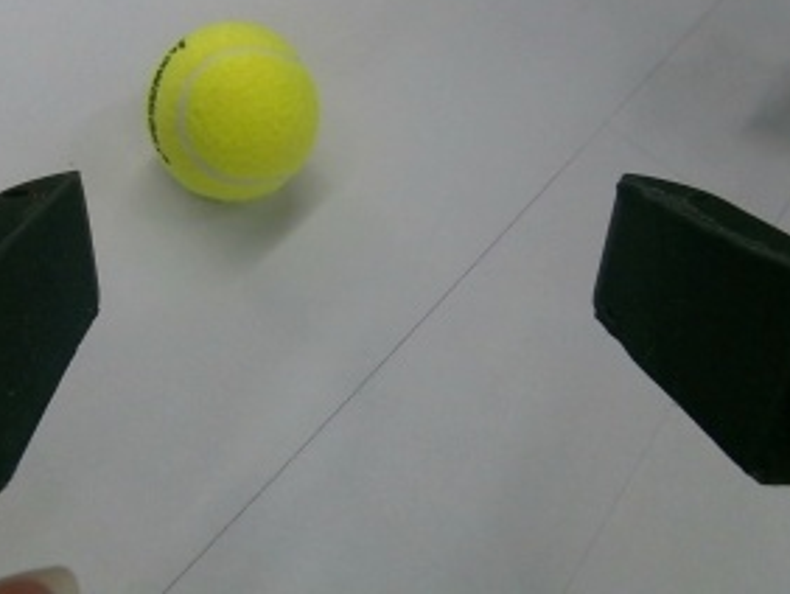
Side to side, the width of the ball is about 0.062 m.
